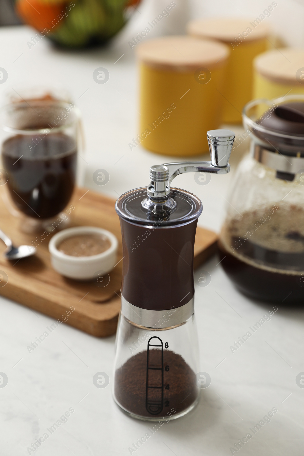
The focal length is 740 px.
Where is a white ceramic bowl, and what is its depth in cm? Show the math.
Position in the image: (82, 262)
Opposite edges: (50, 256), (116, 255)
Apparent size = √((116 - 50)² + (256 - 255)²) = 66 px
Real size ≈ 5.8 cm
Depth = focal length · real size / apparent size = 740 · 5.8 / 66 = 65.0 cm
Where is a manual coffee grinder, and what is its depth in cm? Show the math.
Position in the image: (161, 292)
Opposite edges: (147, 419), (211, 130)
Apparent size = √((211 - 147)² + (419 - 130)²) = 296 px
Real size ≈ 20.3 cm
Depth = focal length · real size / apparent size = 740 · 20.3 / 296 = 50.8 cm
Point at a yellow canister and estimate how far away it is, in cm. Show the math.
Position in the image: (179, 93)
Opposite edges: (173, 155), (187, 36)
Apparent size = √((187 - 173)² + (155 - 36)²) = 120 px
Real size ≈ 14.5 cm
Depth = focal length · real size / apparent size = 740 · 14.5 / 120 = 89.4 cm
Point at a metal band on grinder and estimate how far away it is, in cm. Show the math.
Position in the image: (157, 315)
Opposite edges: (122, 313), (190, 315)
Apparent size = √((190 - 122)² + (315 - 313)²) = 68 px
Real size ≈ 4.7 cm
Depth = focal length · real size / apparent size = 740 · 4.7 / 68 = 51.1 cm
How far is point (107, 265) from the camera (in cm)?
65.1
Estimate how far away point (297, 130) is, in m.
0.585
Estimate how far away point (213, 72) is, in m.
0.881
